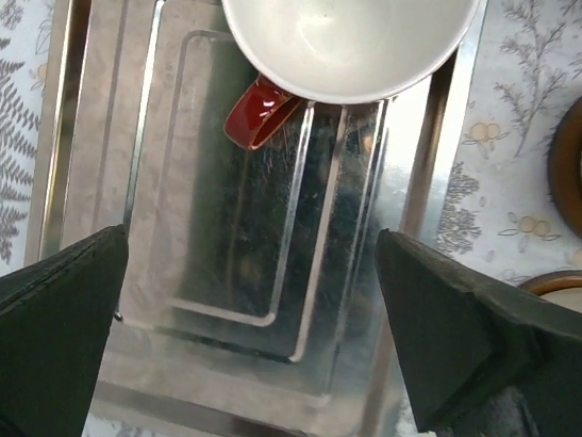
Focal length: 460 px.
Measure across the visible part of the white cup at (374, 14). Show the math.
True span ≈ 10.5 cm
Opposite edges: (226, 14), (474, 14)
Span in pixels = 474 - 226 = 248 px
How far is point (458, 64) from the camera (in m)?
0.264
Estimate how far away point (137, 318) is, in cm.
31.0
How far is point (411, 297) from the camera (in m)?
0.119
